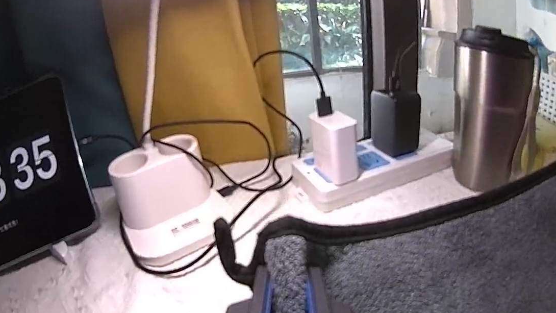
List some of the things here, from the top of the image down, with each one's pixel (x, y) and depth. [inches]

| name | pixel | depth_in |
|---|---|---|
| silver tumbler | [494, 81] | 8.9 |
| black charger | [396, 112] | 11.4 |
| white charger | [334, 134] | 10.2 |
| white power strip | [379, 172] | 11.9 |

